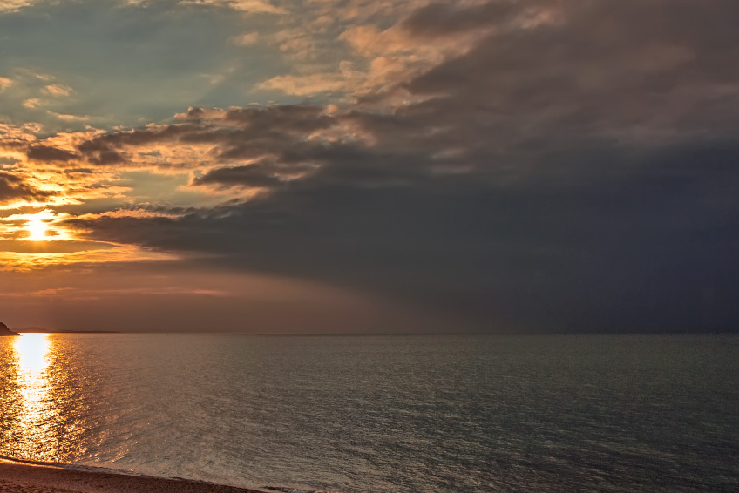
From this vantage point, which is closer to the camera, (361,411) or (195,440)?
(195,440)

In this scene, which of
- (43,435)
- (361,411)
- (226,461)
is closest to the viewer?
(226,461)

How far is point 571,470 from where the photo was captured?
41.7 m

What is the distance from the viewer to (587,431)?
5697 cm

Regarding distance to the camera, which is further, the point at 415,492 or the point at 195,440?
the point at 195,440

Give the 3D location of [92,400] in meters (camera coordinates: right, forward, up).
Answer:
(-36.64, 74.41, -20.52)

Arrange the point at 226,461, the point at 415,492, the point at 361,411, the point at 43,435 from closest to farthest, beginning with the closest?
the point at 415,492 → the point at 226,461 → the point at 43,435 → the point at 361,411

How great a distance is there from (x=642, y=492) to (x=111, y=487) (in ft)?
102

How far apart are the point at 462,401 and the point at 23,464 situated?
5413cm

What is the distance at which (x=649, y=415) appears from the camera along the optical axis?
6884 cm

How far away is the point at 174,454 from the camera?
43724 mm

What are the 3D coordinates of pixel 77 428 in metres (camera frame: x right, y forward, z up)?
(-28.16, 53.91, -17.70)

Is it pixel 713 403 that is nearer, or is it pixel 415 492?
pixel 415 492

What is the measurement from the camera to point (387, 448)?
48.0 meters

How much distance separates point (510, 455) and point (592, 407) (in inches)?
1272

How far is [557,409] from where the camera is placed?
71174 mm

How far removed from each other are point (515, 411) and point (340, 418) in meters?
20.6

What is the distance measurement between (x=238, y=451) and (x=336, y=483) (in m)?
11.7

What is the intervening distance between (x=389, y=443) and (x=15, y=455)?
29.6 meters

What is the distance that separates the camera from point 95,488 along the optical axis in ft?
105

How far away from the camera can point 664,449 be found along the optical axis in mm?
49595

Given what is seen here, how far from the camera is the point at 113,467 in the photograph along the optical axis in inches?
1543

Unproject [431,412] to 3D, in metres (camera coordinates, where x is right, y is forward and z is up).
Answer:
(6.77, 67.96, -18.95)
